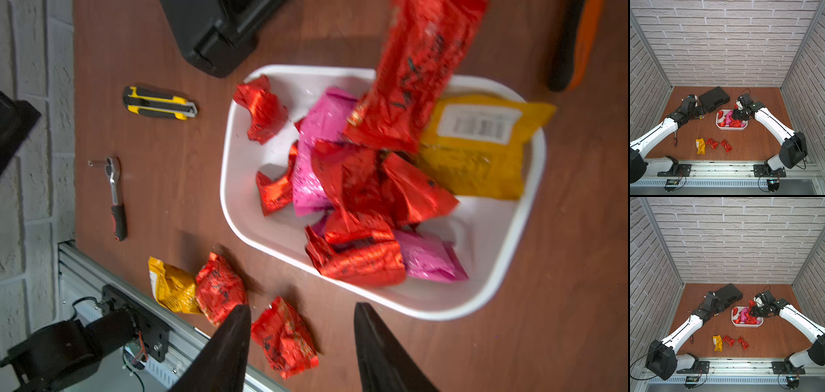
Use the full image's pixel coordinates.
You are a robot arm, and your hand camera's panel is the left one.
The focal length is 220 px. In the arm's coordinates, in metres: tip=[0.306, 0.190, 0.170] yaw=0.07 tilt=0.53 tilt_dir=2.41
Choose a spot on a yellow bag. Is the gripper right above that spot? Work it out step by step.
Yellow bag: pixel (476, 145)
Spot straight below the gripper: (345, 254)
Gap right in the picture ≈ 0.078 m
Gap up in the picture ≈ 0.074 m
Picture right, in the arm's axes = (cos(yaw), sin(yaw)) = (cos(0.07), sin(0.07)) = (0.998, 0.070)
Picture up, in the arm's axes = (-sin(yaw), cos(yaw)) = (-0.070, 0.998)
Move = gap right × picture right + gap up × picture up = 0.078 × (0.998, 0.070) + 0.074 × (-0.070, 0.998) = (0.073, 0.079) m
Goal = tip + move = (0.306, 0.190) + (0.073, 0.079) = (0.379, 0.269) m
Length of the move = √(0.073² + 0.079²) = 0.108 m
Lined up (within 0.02 m)? 0.108 ≥ 0.02, so no
